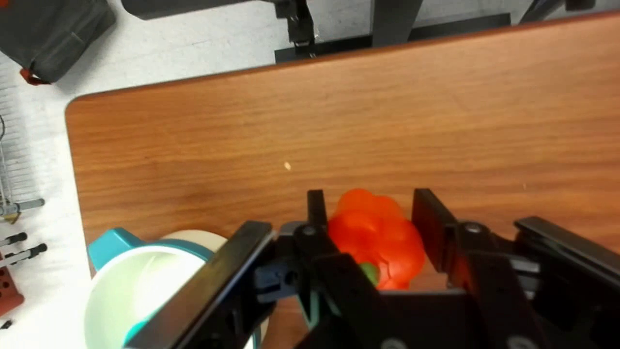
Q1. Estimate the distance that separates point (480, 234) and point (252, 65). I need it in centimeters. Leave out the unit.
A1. 101.1

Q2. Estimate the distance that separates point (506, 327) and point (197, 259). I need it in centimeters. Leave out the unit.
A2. 19.8

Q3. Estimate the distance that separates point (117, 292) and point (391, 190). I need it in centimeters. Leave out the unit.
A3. 22.2

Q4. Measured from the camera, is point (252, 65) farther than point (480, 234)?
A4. Yes.

